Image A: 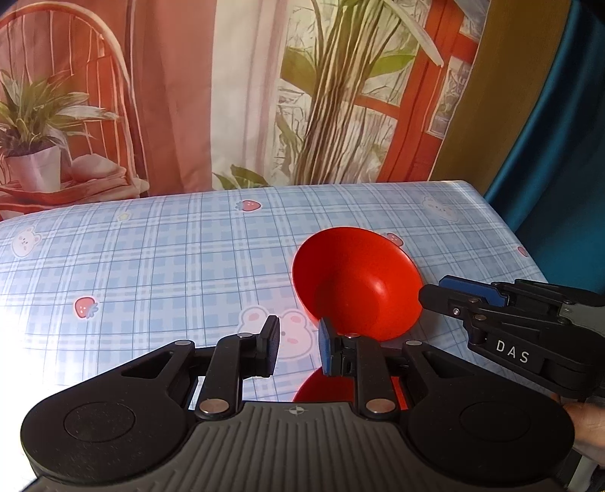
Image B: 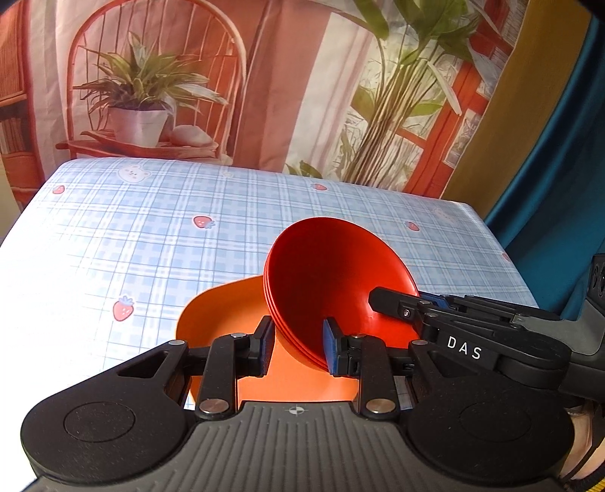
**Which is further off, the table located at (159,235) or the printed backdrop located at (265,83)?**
The printed backdrop is further.

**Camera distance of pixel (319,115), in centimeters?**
The depth is 51.7 cm.

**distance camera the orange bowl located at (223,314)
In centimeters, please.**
Roughly 26.1 cm from the viewpoint.

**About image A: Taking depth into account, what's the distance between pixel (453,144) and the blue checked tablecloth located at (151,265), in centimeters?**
The distance is about 52.8 cm.

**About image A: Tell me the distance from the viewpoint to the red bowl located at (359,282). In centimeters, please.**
28.6 cm, roughly.

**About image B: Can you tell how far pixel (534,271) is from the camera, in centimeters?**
The depth is 46.6 cm.

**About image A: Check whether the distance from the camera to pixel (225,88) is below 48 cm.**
yep

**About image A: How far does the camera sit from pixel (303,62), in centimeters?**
It's 31.8 cm away.

